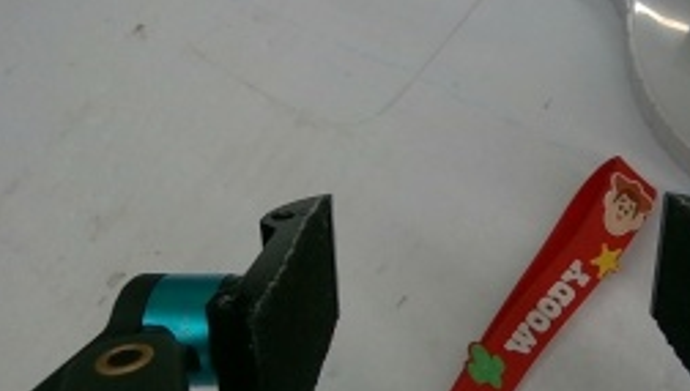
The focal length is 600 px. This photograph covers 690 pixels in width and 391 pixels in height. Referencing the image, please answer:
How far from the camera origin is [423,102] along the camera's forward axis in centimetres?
23.2

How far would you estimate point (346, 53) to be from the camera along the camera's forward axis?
260 mm

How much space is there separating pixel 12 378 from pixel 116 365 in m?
0.22

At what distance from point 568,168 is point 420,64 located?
78 mm

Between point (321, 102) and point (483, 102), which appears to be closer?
point (483, 102)

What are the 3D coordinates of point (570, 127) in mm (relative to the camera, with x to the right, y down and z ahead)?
(79, -24, 200)

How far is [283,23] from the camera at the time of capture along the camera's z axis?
0.28 metres

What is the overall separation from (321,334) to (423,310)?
10.4 cm

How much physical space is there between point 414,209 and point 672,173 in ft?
0.28

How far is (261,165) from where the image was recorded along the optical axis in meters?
0.25

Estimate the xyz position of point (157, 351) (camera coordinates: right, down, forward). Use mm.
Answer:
(-21, 18, 70)

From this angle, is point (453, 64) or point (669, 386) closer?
point (669, 386)

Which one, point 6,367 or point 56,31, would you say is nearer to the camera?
point 6,367

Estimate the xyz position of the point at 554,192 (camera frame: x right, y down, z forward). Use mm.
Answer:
(70, -1, 191)

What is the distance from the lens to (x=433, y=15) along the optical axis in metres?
0.25

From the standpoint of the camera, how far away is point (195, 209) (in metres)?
0.26

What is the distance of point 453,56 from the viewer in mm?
236

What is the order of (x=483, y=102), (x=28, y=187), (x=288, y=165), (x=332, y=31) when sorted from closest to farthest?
(x=483, y=102) → (x=288, y=165) → (x=332, y=31) → (x=28, y=187)

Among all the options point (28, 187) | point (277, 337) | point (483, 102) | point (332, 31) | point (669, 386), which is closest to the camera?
point (277, 337)

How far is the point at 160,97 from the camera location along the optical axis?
0.979ft

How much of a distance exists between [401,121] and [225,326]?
6.67 inches

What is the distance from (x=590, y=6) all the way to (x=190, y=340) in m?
0.20

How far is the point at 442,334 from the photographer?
0.608ft
